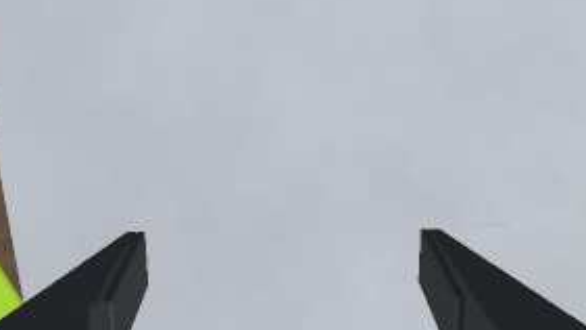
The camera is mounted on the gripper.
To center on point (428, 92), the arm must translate right.
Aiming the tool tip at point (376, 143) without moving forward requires 36 mm right and 0 mm up.
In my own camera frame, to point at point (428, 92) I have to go up.
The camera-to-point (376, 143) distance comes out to 256 mm.
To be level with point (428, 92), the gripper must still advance 98 mm.
